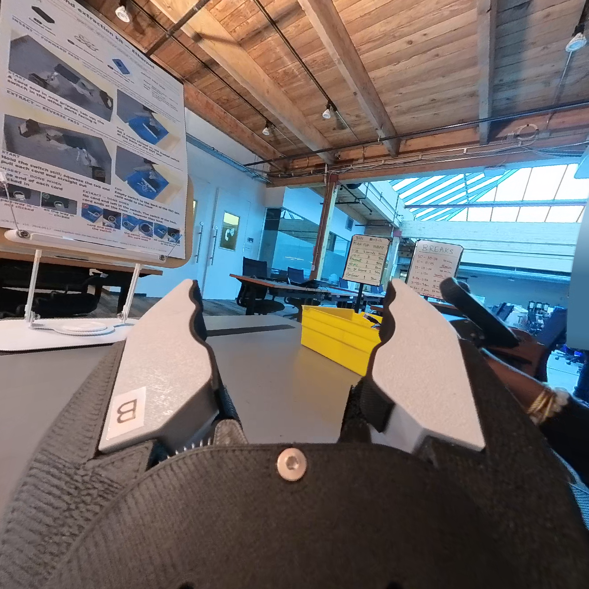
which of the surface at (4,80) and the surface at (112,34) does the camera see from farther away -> The surface at (112,34)
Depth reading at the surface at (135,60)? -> Around 20.0 inches
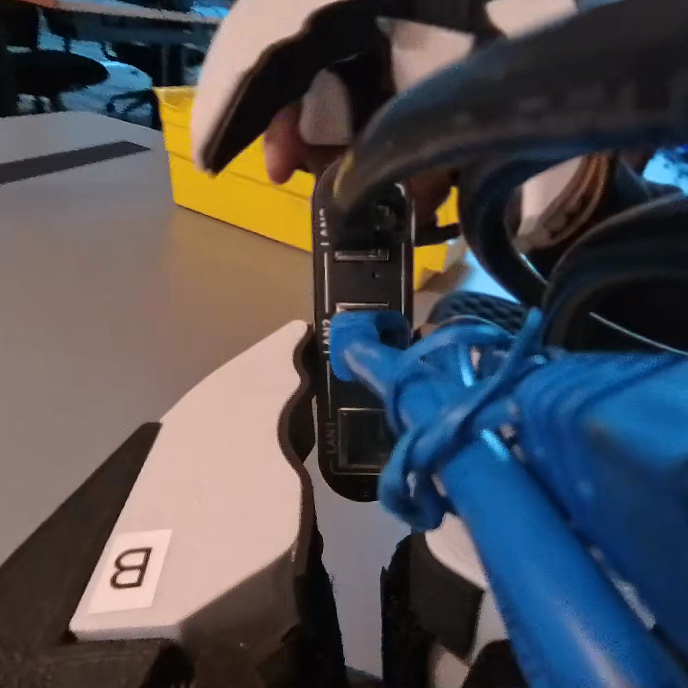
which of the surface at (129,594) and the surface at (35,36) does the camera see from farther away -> The surface at (35,36)
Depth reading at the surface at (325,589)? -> Around 7.9 inches
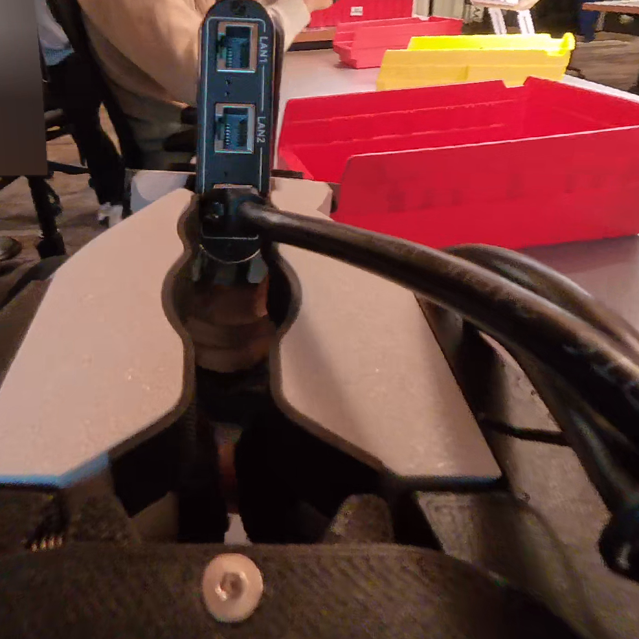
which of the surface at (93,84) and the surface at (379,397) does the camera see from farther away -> The surface at (93,84)
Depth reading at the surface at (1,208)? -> Around 92.1 inches
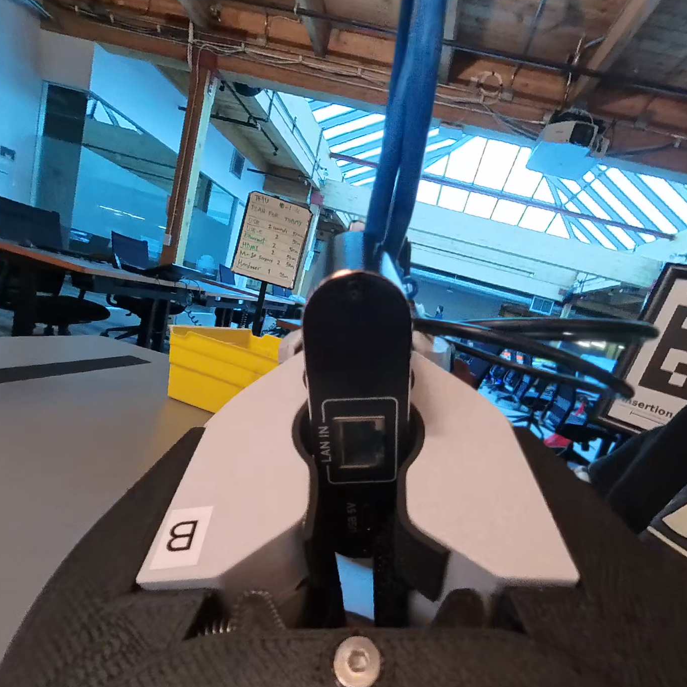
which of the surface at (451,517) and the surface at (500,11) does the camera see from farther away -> The surface at (500,11)
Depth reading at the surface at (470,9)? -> Around 139.2 inches
